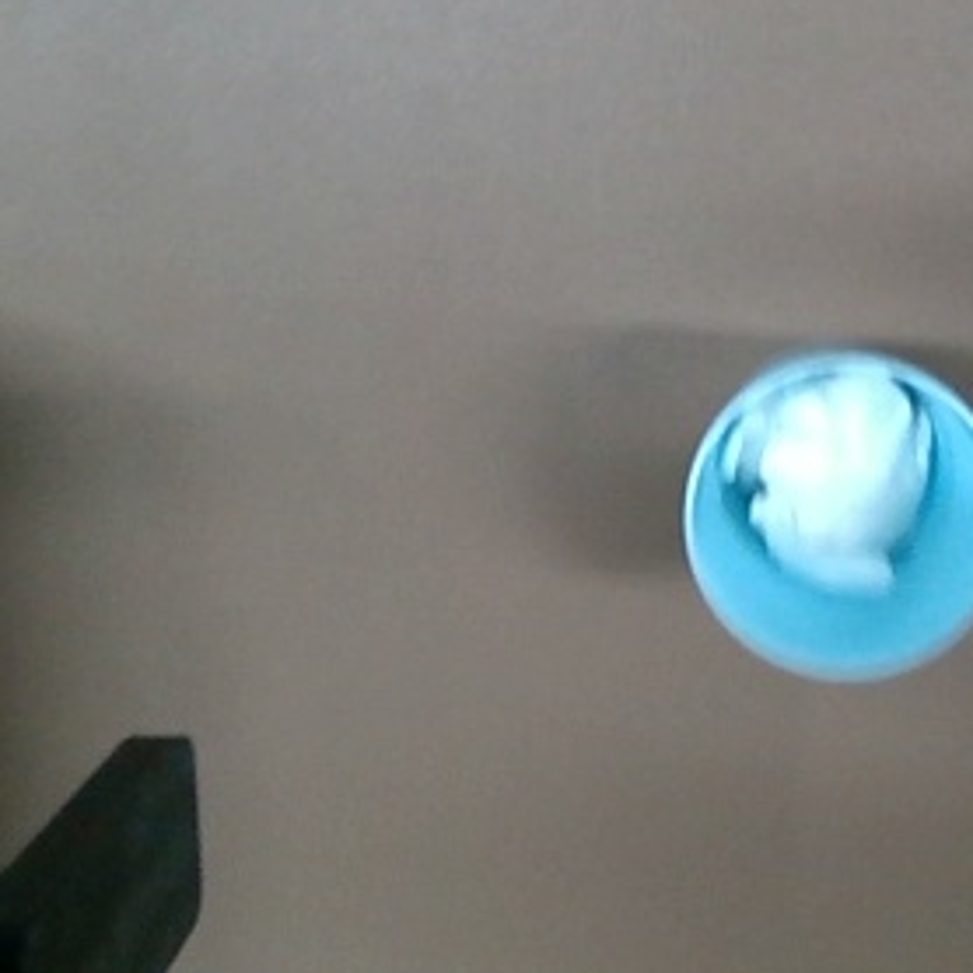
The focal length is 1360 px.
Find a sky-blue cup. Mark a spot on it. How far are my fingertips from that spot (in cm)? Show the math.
Where the fingertips would meet: pixel (597, 822), depth: about 16.4 cm
Sky-blue cup: pixel (806, 628), depth: about 35.0 cm
Ahead = object depth - fingertip depth = 35.0 - 16.4 = 18.6 cm
Right of the fingertips: about 4.2 cm
Down from the fingertips: about 2.0 cm
Straight-line distance = sqrt(ahead^2 + right^2 + down^2) = sqrt(18.6^2 + 4.2^2 + 2.0^2) = 19.2 cm
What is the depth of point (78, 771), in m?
0.427
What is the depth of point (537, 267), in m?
0.396
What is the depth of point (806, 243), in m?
0.392
